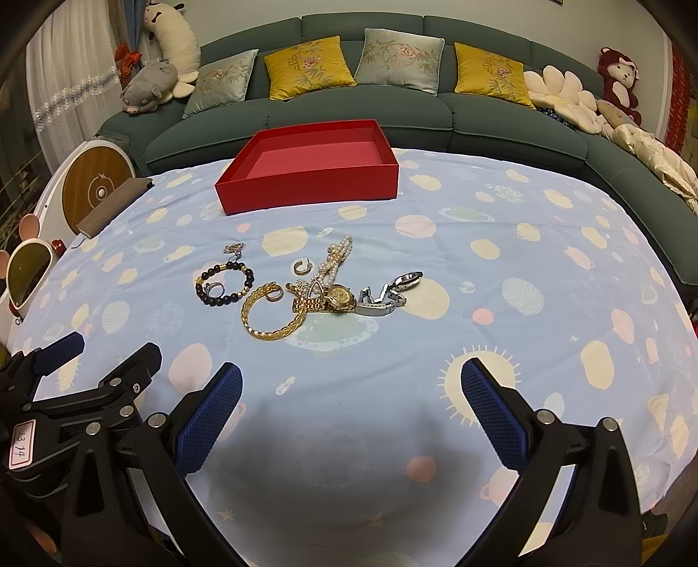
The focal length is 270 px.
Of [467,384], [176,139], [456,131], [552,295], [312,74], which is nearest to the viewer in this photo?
[467,384]

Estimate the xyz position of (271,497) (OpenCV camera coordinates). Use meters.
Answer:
(-0.051, 0.139, 0.127)

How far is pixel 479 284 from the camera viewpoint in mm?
235

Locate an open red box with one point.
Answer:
(309, 174)

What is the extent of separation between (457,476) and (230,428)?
0.524 feet

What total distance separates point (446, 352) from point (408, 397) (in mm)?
47

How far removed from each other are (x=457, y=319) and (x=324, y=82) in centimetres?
128.1

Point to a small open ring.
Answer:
(301,267)

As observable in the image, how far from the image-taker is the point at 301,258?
27.2 centimetres

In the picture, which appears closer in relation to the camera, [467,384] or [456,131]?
[467,384]

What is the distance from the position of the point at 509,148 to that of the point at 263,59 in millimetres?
1333

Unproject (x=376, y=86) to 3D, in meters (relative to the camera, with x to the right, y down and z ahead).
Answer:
(0.128, -0.925, 1.011)

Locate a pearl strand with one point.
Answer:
[333,261]

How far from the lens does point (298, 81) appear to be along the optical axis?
99.9 cm

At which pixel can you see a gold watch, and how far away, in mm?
[340, 299], 220 mm

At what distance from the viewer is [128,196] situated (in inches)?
17.22

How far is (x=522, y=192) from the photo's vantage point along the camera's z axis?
35.2 cm

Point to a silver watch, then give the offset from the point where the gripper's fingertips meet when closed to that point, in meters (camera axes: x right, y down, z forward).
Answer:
(388,294), offset (0.033, -0.026, 0.104)

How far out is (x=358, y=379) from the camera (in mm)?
184

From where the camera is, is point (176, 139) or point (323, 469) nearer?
point (323, 469)

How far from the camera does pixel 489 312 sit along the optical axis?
213 mm

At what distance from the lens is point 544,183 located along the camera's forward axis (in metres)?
0.38

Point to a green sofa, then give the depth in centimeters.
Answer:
[392,117], 82.5 centimeters
